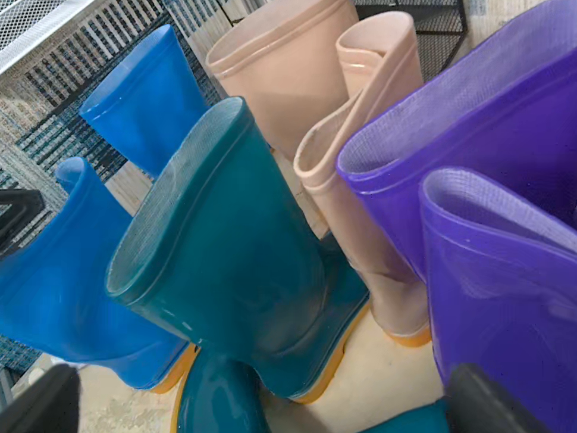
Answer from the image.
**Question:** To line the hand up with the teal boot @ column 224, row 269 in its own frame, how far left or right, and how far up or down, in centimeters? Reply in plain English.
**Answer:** To center the teal boot @ column 224, row 269 on the tool axis, the gripper moves 3.1 centimeters to the left and 11.0 centimeters down.

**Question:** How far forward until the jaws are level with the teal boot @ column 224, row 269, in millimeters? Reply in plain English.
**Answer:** The gripper's remaining advance to be level with the teal boot @ column 224, row 269 is 170 millimeters.

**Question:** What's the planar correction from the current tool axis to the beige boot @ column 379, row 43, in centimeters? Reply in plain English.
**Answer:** To line the gripper up with the beige boot @ column 379, row 43 in its own frame, it should move 8.3 centimeters to the right and 2.9 centimeters up.

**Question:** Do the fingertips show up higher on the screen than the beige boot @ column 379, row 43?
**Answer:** No.

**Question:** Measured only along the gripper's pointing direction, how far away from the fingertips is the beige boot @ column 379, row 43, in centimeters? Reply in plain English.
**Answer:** In the pointing direction, the distance still to close between the jaws and the beige boot @ column 379, row 43 is 24.0 centimeters.

